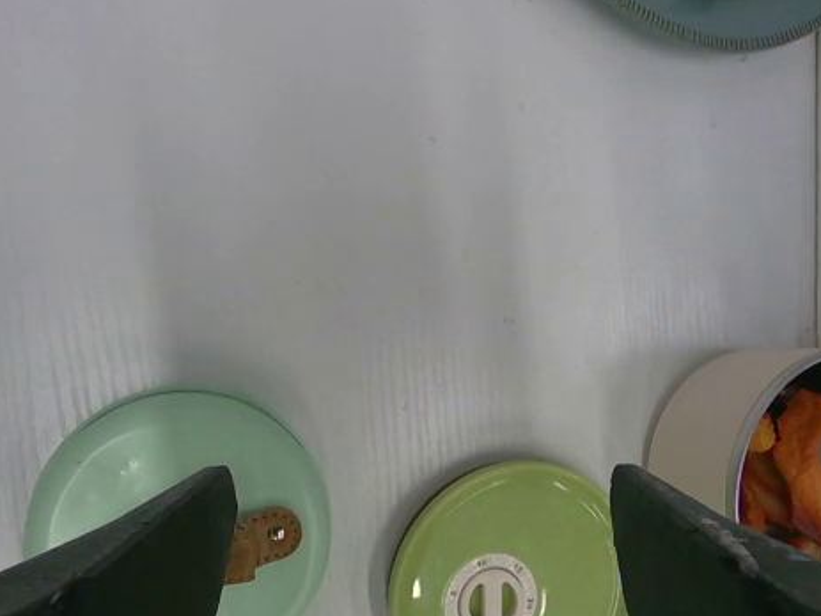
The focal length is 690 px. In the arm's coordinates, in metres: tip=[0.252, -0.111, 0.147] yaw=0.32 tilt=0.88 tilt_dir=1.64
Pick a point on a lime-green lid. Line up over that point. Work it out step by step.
Lime-green lid: pixel (508, 602)
Going straight down, the gripper lands at: (325, 427)
Gap right in the image ≈ 0.077 m
Gap up in the image ≈ -0.077 m
Image right, in the arm's axes = (cos(yaw), sin(yaw)) = (cos(0.32), sin(0.32)) = (0.949, 0.315)
Image up, in the arm's axes = (-sin(yaw), cos(yaw)) = (-0.315, 0.949)
Move = gap right × image right + gap up × image up = 0.077 × (0.949, 0.315) + (-0.077) × (-0.315, 0.949) = (0.097, -0.049) m
Target = tip + move = (0.252, -0.111) + (0.097, -0.049) = (0.349, -0.160) m
Length of the move = √(0.097² + (-0.049)²) = 0.109 m
Lined up already (within 0.02 m)? 0.109 ≥ 0.02, so no
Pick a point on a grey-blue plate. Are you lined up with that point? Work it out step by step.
Grey-blue plate: pixel (759, 13)
Going straight down, the gripper lands at: (325, 427)
Gap right in the image ≈ 0.193 m
Gap up in the image ≈ 0.182 m
Image right, in the arm's axes = (cos(yaw), sin(yaw)) = (cos(0.32), sin(0.32)) = (0.949, 0.315)
Image up, in the arm's axes = (-sin(yaw), cos(yaw)) = (-0.315, 0.949)
Move = gap right × image right + gap up × image up = 0.193 × (0.949, 0.315) + 0.182 × (-0.315, 0.949) = (0.126, 0.234) m
Target = tip + move = (0.252, -0.111) + (0.126, 0.234) = (0.378, 0.123) m
Length of the move = √(0.126² + 0.234²) = 0.266 m
Lined up (within 0.02 m)? 0.266 ≥ 0.02, so no
